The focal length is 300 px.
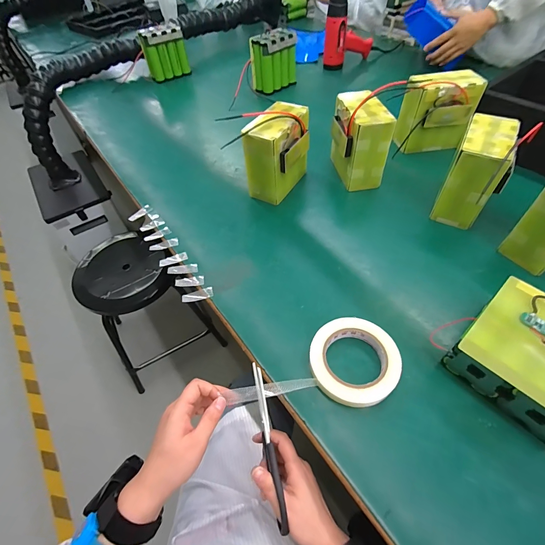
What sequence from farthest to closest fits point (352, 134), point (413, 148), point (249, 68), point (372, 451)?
point (249, 68), point (413, 148), point (352, 134), point (372, 451)

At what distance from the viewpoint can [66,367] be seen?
1161 millimetres

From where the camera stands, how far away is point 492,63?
1.001m

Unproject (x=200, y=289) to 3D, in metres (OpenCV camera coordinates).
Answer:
(-0.122, 0.029, 0.515)

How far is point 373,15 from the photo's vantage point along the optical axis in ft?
4.507

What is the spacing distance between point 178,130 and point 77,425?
45.12 inches

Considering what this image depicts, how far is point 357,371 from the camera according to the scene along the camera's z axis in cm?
41.5

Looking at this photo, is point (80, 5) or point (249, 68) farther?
point (80, 5)

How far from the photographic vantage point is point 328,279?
51.1 centimetres

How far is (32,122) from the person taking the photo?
106.9 centimetres

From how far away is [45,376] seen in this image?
1.162 metres

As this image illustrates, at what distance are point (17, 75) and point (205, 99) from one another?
1.523 m

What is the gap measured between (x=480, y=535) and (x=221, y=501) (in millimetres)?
338

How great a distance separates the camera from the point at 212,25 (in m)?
1.217

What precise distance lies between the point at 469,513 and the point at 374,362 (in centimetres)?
17.6

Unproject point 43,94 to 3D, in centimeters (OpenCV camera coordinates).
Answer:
(-80.1, -62.4, 106.2)

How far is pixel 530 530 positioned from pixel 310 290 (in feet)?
1.181

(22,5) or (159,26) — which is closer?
(159,26)

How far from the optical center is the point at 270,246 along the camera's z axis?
1.863 feet

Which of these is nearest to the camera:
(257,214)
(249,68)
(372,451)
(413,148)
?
(372,451)

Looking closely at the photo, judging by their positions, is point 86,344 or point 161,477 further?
point 86,344

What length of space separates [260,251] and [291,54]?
29.59 inches

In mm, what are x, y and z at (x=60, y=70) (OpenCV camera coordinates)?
(-750, -715, 1075)
